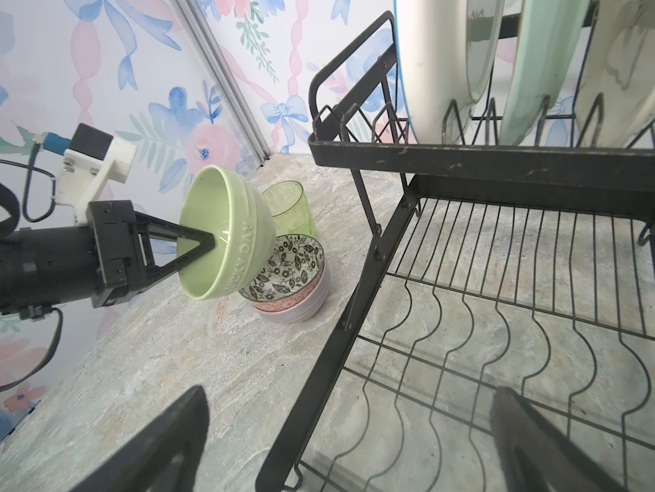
Would lifting the black dish rack at (518, 289) straight up in the picture leave it on the left side of the image?
no
If the image centre were the origin and the x-axis pointed right, would the black dish rack at (518, 289)'s x value be negative or positive?
positive
